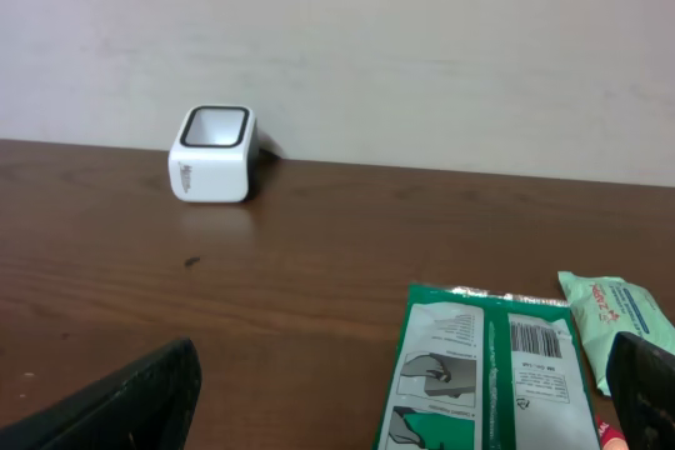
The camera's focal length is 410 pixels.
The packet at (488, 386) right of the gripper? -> Yes
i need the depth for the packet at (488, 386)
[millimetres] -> 270 millimeters
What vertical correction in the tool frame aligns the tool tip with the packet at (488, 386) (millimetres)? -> Down by 141 millimeters
